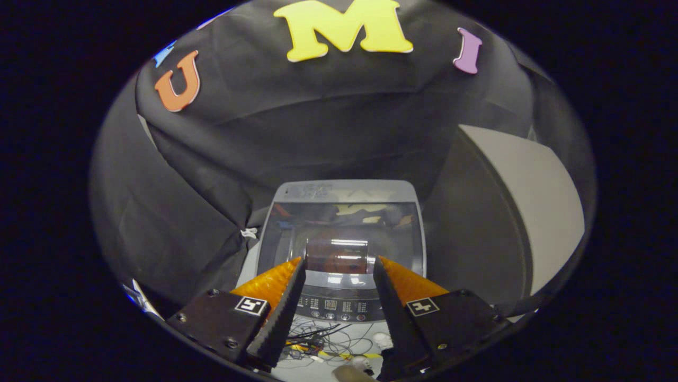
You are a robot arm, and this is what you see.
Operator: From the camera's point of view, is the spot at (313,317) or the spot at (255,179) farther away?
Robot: spot at (255,179)
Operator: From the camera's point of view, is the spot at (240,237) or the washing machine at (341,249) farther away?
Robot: spot at (240,237)
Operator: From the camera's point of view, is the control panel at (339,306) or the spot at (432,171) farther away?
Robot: spot at (432,171)
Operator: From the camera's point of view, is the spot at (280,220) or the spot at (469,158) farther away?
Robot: spot at (280,220)
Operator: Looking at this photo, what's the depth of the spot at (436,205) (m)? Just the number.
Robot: 0.35
